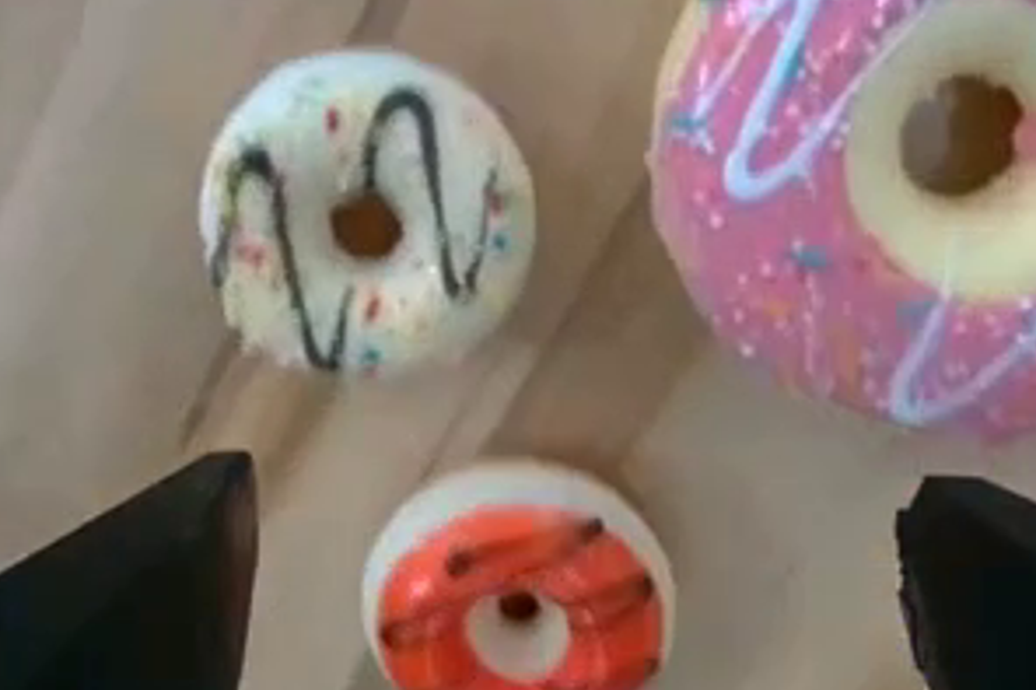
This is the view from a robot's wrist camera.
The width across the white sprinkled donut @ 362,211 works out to 47 mm.
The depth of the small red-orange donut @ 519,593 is 186 mm.
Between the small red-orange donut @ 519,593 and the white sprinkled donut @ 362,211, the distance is 68 mm.
